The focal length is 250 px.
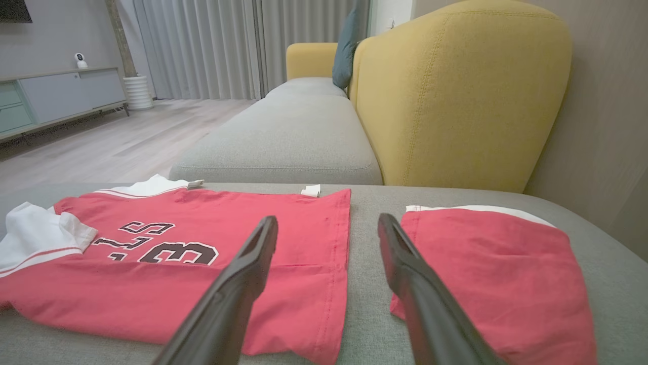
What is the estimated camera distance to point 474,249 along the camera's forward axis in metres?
0.219

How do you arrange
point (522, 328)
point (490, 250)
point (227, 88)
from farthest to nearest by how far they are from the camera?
point (227, 88), point (490, 250), point (522, 328)

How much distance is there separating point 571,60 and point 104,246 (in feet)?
2.748

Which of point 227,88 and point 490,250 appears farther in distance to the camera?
point 227,88

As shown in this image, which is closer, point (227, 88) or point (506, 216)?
point (506, 216)

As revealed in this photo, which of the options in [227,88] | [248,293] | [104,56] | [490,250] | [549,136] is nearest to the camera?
[248,293]

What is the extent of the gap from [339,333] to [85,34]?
12.185 feet

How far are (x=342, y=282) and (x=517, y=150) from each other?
513 mm

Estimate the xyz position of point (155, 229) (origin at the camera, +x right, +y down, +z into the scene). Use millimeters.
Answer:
(-211, 34, 308)

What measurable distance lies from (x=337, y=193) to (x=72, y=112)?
9.163 feet

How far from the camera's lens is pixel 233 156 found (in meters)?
0.634

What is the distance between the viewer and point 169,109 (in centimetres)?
294.2

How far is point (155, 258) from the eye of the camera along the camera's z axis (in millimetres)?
264

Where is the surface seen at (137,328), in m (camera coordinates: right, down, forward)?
(-0.149, 0.100, 0.194)

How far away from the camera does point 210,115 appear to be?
265.3 centimetres

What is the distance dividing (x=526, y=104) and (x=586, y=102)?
10.9cm

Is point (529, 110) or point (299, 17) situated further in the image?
point (299, 17)

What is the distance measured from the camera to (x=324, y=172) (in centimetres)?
61.1

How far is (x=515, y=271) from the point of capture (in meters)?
0.204

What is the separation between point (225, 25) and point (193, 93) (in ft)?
3.311

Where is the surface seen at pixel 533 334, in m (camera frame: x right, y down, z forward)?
(0.142, 0.090, 0.163)

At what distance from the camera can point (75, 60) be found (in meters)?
2.285

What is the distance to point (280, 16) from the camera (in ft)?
10.103
